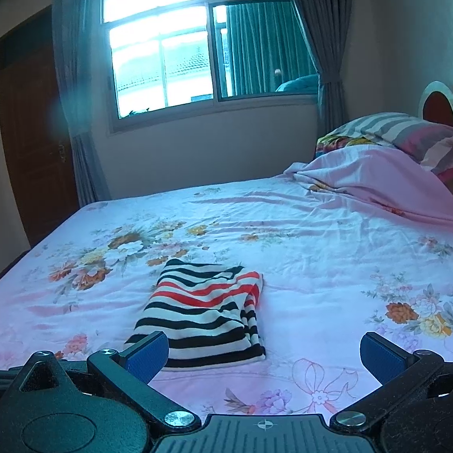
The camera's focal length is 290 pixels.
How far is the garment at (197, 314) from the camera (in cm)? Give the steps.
Actual span ≈ 19.8 cm
Endpoints: (141, 314), (256, 314)
Span in pixels = 256 - 141 = 115 px
Distance from the camera = focal length × actual span / span in pixels = 290 × 19.8 / 115 = 49.9 cm
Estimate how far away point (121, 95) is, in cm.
191.6
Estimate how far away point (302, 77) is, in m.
2.066
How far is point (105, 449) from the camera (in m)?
0.042
